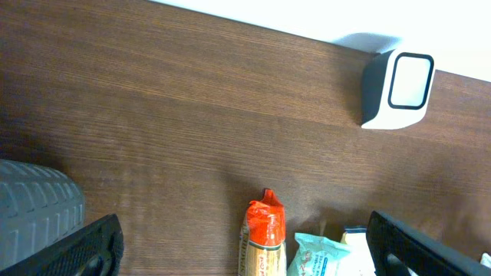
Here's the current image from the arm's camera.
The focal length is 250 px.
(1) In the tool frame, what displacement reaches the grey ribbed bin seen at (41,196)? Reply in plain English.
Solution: Move 0.192 m left, 0.079 m down and 0.112 m forward.
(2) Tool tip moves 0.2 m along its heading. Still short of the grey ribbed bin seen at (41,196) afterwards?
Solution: no
